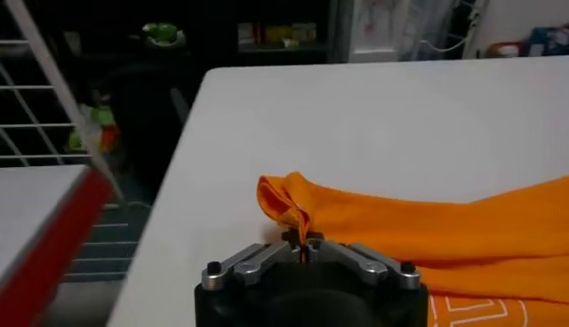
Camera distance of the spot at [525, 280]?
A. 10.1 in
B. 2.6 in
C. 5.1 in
A.
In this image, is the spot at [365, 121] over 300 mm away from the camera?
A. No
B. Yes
B.
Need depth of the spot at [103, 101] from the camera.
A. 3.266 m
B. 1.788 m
B.
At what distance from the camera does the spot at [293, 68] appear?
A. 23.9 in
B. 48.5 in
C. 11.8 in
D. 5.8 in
A.
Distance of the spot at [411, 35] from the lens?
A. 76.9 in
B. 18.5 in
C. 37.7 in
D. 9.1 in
A.
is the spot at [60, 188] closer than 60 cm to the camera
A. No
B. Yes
B.
